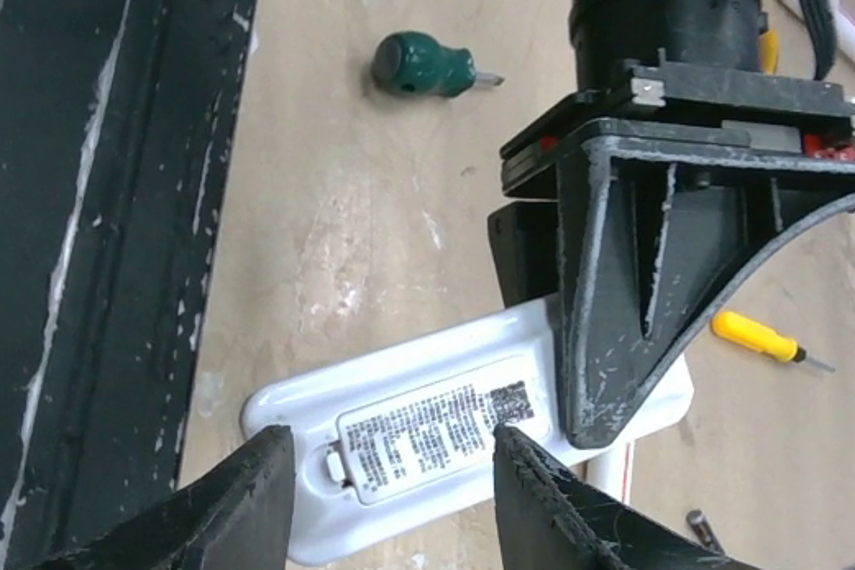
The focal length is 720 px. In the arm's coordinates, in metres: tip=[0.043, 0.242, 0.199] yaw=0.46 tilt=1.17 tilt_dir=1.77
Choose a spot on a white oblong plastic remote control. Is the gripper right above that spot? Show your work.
White oblong plastic remote control: at (437, 424)
Spot straight below the gripper: (323, 454)
Gap right in the image ≈ 0.028 m
Gap up in the image ≈ 0.009 m
Image right, in the arm's axes = (cos(yaw), sin(yaw)) = (cos(0.46), sin(0.46)) = (0.896, 0.444)
Image up, in the arm's axes = (-sin(yaw), cos(yaw)) = (-0.444, 0.896)
Move = gap right × image right + gap up × image up = 0.028 × (0.896, 0.444) + 0.009 × (-0.444, 0.896) = (0.021, 0.020) m
Goal = tip + move = (0.043, 0.242) + (0.021, 0.020) = (0.064, 0.262) m
Length of the move = √(0.021² + 0.020²) = 0.029 m
Lined up (within 0.02 m)? 0.029 ≥ 0.02, so no
